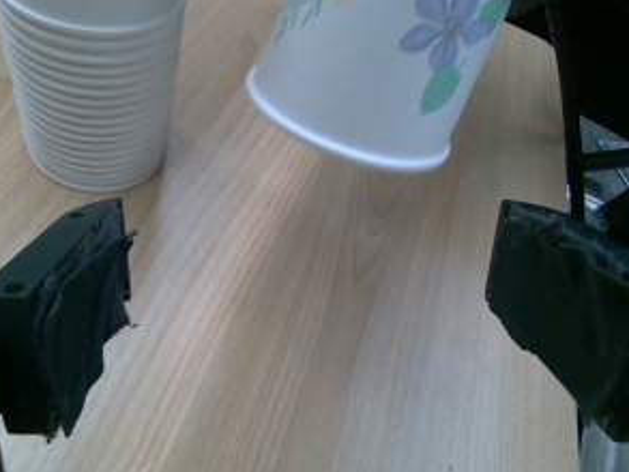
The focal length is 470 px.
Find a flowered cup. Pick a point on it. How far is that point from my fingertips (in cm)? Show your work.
Where the fingertips would meet: at (304, 245), depth ≈ 11.2 cm
Flowered cup: at (361, 78), depth ≈ 12.0 cm
Ahead = object depth − fingertip depth = 12.0 − 11.2 = 0.8 cm
Right of the fingertips ≈ 1.6 cm
Down from the fingertips ≈ -4.3 cm
Straight-line distance = √(ahead² + right² + down²) = √(0.8² + 1.6² + (-4.3)²) = 4.7 cm
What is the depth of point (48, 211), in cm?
22.1
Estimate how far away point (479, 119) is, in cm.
34.9
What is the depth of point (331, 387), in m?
0.207
